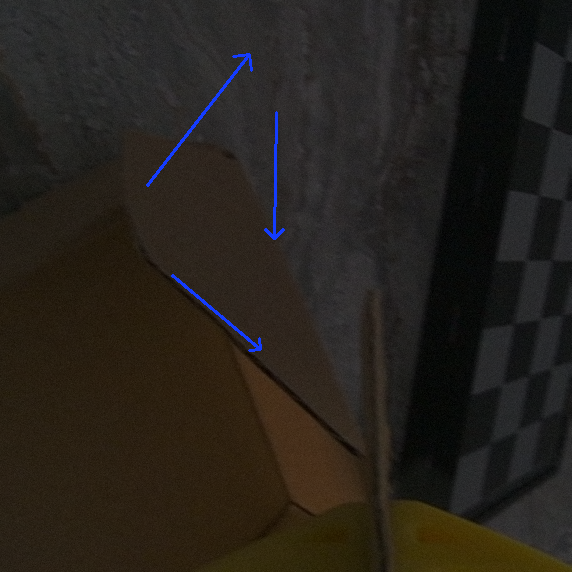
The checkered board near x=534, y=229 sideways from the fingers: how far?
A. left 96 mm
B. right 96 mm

B.

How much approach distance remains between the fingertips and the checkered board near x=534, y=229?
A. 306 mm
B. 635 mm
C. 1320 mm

A.

